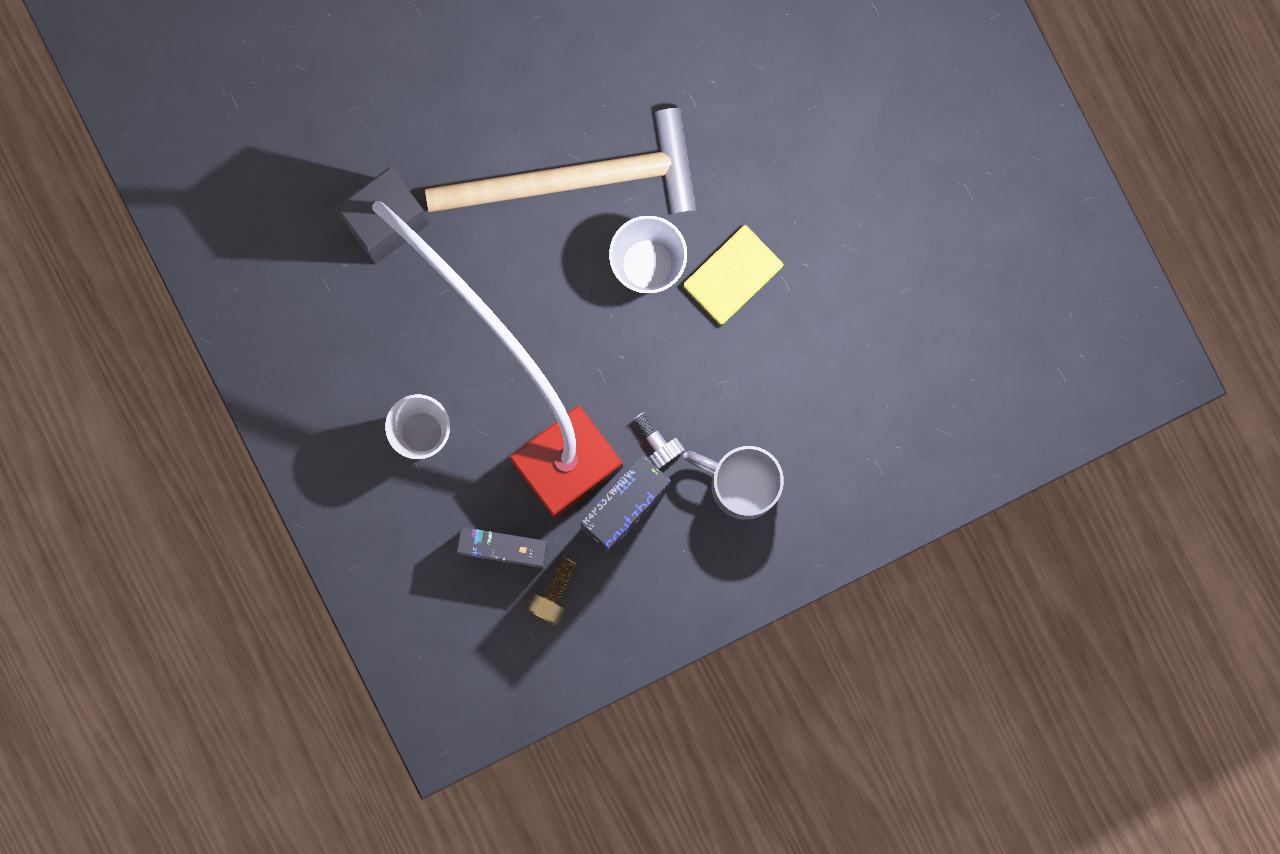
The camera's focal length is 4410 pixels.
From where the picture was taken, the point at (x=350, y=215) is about 14.8ft away.
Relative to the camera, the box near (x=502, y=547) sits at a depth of 15.0ft.
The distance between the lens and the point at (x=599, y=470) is 15.0ft.
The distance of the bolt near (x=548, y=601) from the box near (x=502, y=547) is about 0.3ft.
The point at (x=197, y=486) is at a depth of 17.8ft.
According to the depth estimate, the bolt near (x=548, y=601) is 15.1ft from the camera.
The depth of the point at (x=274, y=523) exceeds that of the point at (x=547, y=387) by 3.1ft.
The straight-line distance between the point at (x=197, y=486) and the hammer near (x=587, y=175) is 3.2ft.
